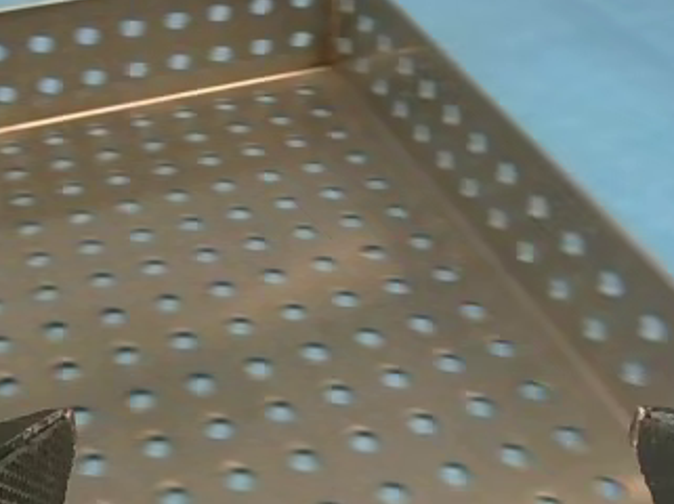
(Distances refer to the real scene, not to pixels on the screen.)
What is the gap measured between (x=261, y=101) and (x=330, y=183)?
56 millimetres

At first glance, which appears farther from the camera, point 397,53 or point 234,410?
point 397,53

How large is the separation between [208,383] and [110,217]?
0.082 metres

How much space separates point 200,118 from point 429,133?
91 mm

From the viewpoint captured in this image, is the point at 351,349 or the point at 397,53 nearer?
the point at 351,349

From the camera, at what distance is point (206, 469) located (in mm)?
222

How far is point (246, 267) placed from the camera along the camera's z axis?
28.1 centimetres

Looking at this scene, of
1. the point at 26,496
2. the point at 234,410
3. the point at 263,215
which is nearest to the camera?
the point at 26,496

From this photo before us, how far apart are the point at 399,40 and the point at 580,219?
10.7 cm

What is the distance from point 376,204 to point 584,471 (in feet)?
0.397

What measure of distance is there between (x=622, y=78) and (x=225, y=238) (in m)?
0.213

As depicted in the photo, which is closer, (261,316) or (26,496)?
(26,496)

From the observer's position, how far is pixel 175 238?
0.945 ft

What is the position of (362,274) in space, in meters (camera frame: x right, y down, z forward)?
(0.008, 0.008, 0.283)

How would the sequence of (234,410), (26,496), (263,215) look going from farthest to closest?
1. (263,215)
2. (234,410)
3. (26,496)

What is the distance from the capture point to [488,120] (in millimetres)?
283

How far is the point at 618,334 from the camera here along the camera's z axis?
0.807 ft

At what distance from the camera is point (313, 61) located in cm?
36.1

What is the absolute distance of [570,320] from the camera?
0.862ft

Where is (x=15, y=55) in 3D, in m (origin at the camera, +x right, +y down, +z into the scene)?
(-0.118, -0.072, 0.304)

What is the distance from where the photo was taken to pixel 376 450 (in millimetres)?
233

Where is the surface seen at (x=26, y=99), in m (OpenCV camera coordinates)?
(-0.119, -0.058, 0.315)

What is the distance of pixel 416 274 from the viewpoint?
0.285 meters
